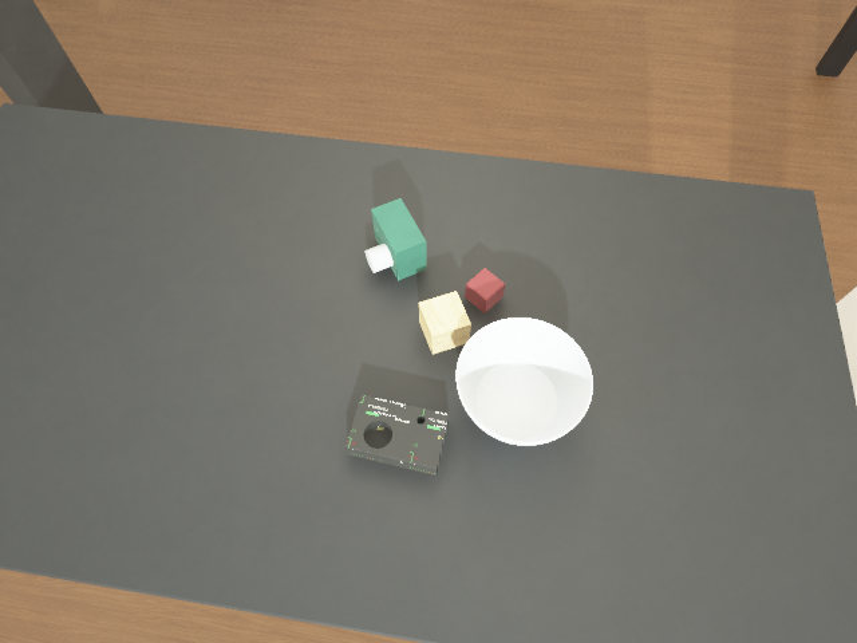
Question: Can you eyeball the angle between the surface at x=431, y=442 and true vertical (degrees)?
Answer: 90°.

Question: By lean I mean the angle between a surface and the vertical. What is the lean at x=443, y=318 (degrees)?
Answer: 90°.

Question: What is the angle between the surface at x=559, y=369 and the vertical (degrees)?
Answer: 25°.

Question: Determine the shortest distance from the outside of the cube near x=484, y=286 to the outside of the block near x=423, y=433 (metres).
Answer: 0.130m.

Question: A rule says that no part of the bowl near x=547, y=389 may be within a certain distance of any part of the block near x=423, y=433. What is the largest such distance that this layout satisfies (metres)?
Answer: 0.019m.

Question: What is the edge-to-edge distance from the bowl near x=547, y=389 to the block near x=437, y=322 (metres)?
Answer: 0.023m.

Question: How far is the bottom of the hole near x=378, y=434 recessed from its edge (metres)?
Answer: 0.013m.

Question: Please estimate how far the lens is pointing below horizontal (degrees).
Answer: 61°.

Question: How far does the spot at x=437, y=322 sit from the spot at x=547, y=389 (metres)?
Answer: 0.129m.

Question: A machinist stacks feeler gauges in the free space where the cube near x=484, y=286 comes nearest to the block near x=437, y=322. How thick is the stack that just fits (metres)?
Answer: 0.019m.

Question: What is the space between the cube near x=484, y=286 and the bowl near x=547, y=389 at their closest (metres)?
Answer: 0.050m.

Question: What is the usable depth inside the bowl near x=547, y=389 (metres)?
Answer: 0.056m.

